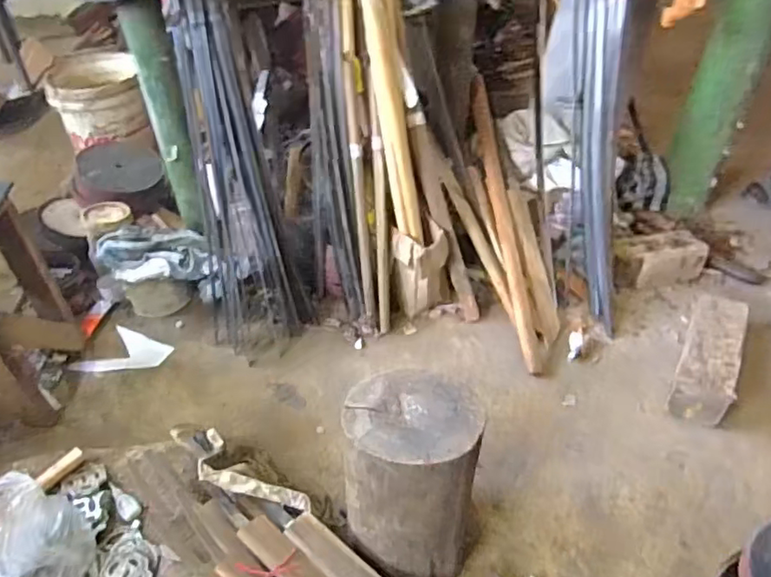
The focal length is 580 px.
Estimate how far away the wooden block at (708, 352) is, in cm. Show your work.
Edges: (728, 297), (696, 424)
Physical size ≈ 27.0 cm
Apparent size = √((728 - 696)² + (424 - 297)²) = 131 px
Distance = focal length × physical size / apparent size = 580 × 27.0 / 131 = 119.5 cm
